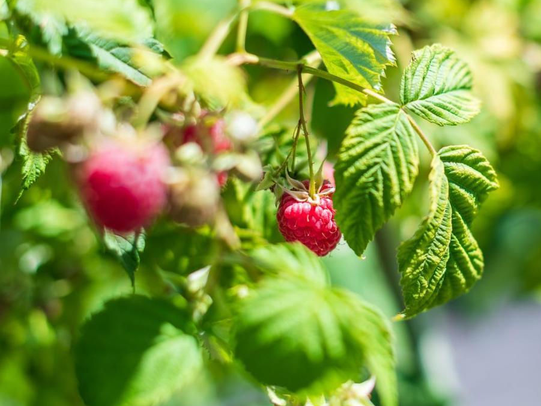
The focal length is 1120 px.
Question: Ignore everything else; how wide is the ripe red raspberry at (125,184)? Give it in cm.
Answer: 2.0 cm

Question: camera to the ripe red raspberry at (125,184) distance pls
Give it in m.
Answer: 0.243 m

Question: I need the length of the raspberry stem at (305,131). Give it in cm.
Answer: 3.4 cm

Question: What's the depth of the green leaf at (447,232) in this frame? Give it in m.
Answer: 0.299 m

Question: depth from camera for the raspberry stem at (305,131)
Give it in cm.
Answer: 29.2 cm

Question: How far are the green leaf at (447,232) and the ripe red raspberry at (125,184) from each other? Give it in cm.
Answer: 9.2 cm

